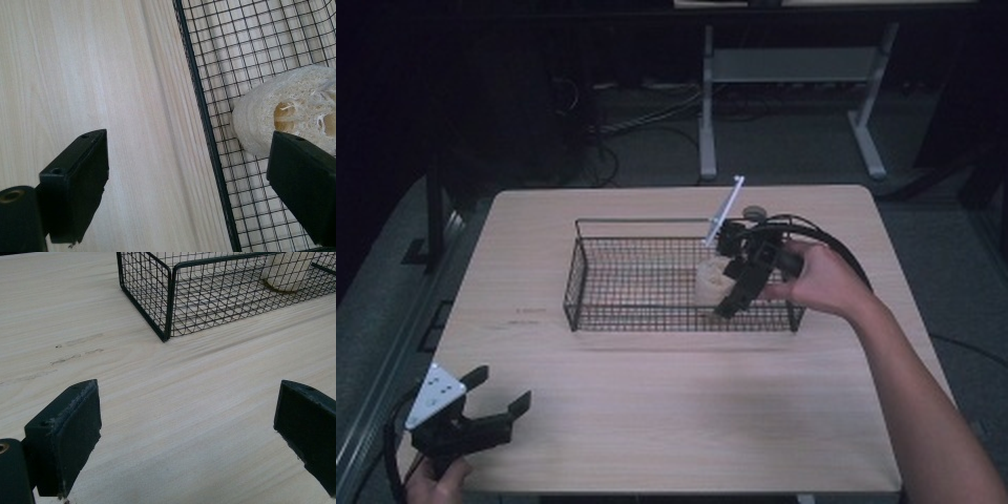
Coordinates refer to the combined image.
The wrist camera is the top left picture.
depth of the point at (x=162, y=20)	10 inches
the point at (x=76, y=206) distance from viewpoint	3 inches
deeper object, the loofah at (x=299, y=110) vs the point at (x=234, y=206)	the point at (x=234, y=206)
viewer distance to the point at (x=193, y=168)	9 inches
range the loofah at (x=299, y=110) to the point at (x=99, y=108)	7 inches
